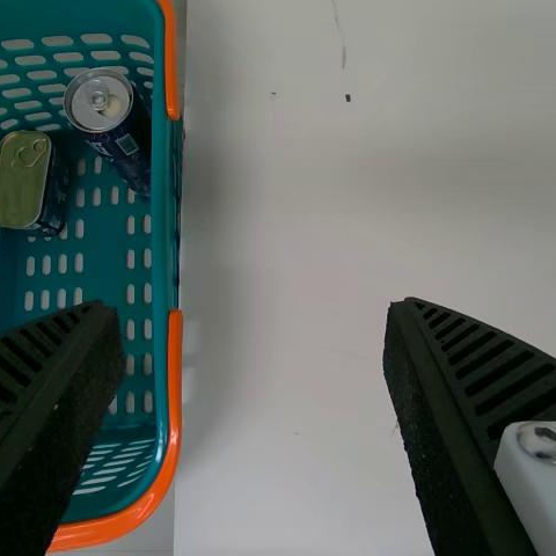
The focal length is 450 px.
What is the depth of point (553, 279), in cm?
31.9
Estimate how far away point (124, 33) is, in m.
0.360
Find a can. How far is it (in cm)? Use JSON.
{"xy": [104, 109], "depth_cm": 34.1}
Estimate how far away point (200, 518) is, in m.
0.300
